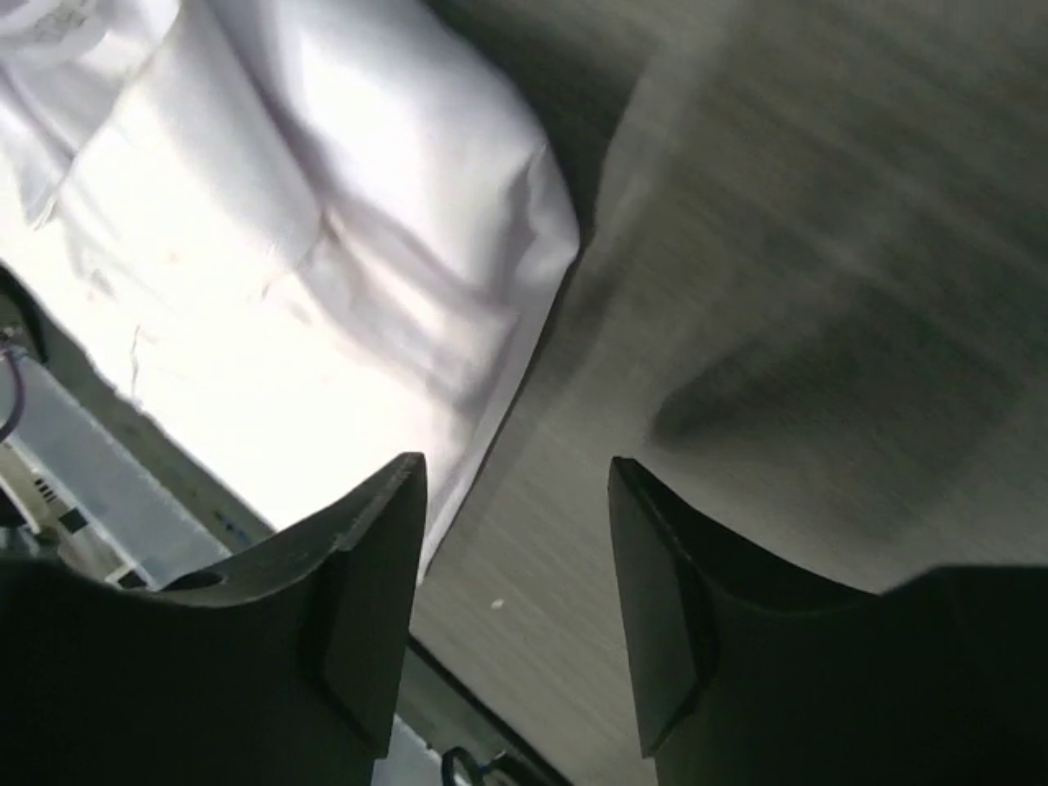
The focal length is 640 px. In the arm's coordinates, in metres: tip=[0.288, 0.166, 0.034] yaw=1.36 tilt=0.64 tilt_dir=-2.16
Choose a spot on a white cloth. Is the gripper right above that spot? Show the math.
White cloth: pixel (289, 212)
Spot straight below the gripper: (567, 417)
Gap right in the image ≈ -0.052 m
Gap up in the image ≈ 0.053 m
Image right, in the arm's axes = (cos(yaw), sin(yaw)) = (cos(1.36), sin(1.36)) = (0.209, 0.978)
Image up, in the arm's axes = (-sin(yaw), cos(yaw)) = (-0.978, 0.209)
Move = gap right * image right + gap up * image up = -0.052 * (0.209, 0.978) + 0.053 * (-0.978, 0.209) = (-0.063, -0.040) m
Target = tip + move = (0.288, 0.166) + (-0.063, -0.040) = (0.225, 0.126) m
Length of the move = sqrt((-0.063)^2 + (-0.040)^2) = 0.075 m
Lined up (within 0.02 m)? 0.075 >= 0.02, so no
